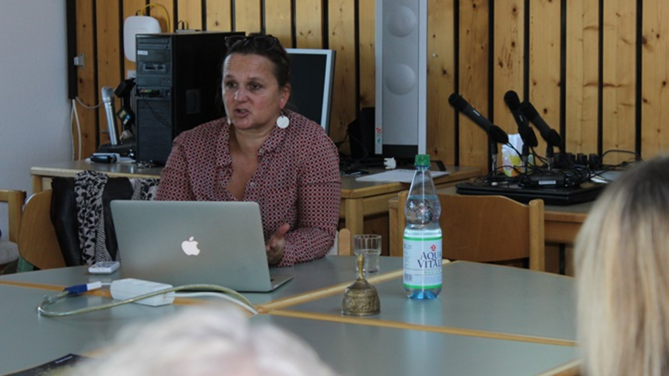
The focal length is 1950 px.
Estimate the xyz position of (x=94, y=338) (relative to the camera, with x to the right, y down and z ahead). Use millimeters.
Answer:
(-463, 290, 3774)

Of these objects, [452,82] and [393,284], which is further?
[452,82]

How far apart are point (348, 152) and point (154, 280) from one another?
202 inches

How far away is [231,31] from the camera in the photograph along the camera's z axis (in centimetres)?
1024

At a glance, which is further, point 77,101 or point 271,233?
point 77,101

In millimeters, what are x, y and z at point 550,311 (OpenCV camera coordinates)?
(457, 262, 4134)

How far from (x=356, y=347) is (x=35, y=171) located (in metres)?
5.98

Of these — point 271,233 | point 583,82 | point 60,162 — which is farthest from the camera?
point 60,162

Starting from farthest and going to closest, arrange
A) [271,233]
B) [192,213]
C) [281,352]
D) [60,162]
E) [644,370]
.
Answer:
[60,162] > [271,233] > [192,213] > [644,370] > [281,352]

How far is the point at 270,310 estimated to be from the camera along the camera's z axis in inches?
166

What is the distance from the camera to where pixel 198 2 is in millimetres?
10518

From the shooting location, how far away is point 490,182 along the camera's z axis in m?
7.35

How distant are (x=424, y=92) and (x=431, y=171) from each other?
355 mm

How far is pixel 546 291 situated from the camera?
4.51m

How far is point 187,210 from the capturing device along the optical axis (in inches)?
171

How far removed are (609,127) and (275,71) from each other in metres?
2.46

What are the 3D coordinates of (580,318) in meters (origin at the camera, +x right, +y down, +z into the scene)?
(0.27, 0.14, 2.11)

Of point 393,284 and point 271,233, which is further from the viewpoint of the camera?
point 271,233

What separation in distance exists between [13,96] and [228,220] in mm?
6785

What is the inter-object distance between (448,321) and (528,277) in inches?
34.4

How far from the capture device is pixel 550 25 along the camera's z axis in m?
8.49

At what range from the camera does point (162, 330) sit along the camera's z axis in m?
1.07

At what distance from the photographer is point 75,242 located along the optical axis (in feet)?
20.4
